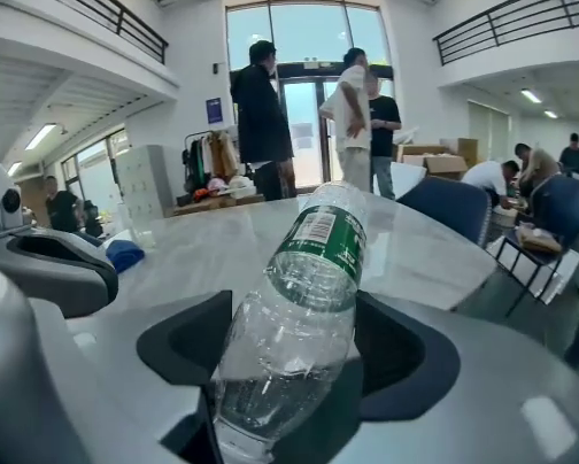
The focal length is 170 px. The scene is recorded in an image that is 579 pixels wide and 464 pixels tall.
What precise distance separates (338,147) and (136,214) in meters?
3.818

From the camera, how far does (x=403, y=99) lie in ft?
7.932

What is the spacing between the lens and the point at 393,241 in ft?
1.054

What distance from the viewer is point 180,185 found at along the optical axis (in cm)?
300.0

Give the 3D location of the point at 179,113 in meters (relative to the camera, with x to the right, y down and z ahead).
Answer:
(-2.066, -2.118, 2.448)

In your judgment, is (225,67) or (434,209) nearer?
(434,209)

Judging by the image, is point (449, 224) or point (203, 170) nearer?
point (449, 224)

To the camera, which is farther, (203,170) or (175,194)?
(175,194)

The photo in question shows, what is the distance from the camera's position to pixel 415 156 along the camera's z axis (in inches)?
71.18

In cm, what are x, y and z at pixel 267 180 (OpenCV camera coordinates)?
(-15.3, -34.2, 112.5)

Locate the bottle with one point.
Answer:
[302,312]

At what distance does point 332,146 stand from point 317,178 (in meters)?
0.719

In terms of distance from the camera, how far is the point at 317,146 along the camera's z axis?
3.153m

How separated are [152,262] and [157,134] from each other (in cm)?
362.6

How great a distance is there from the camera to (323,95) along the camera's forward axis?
8.915 ft

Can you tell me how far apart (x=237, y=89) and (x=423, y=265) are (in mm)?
1321

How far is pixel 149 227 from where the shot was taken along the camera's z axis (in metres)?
0.634

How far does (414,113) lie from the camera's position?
2518mm
